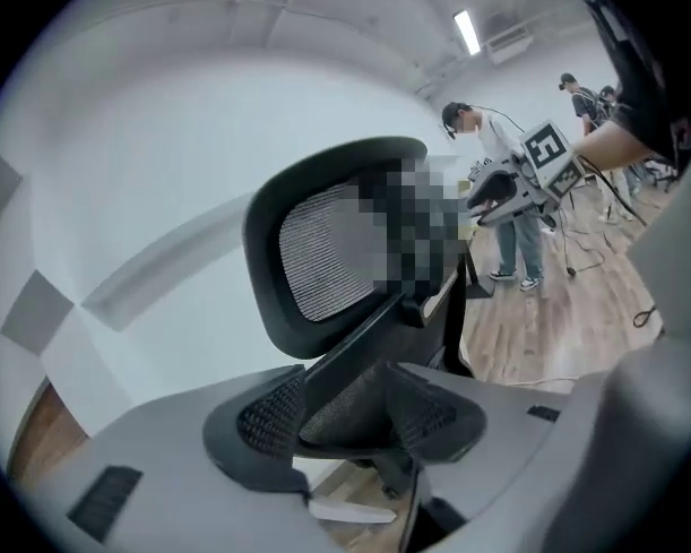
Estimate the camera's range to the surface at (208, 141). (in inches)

22.6in.

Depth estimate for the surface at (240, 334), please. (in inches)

28.3in.

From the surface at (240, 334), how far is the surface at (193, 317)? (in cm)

23.0cm.

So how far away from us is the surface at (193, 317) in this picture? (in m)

0.609m.

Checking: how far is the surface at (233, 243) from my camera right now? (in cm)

74.7cm.

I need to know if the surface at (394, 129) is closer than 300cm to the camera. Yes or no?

Yes.

